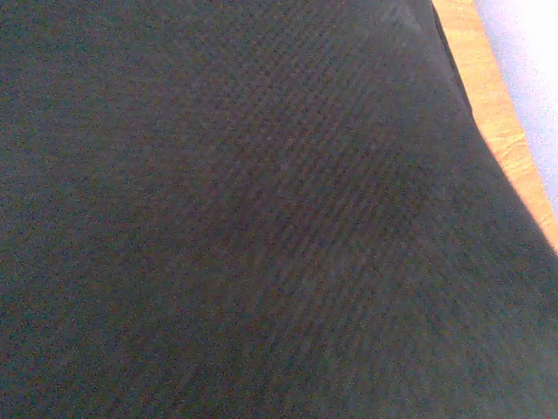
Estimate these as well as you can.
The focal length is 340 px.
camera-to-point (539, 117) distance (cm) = 43.8
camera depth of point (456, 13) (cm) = 41.3
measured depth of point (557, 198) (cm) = 43.8
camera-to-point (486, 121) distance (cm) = 39.1
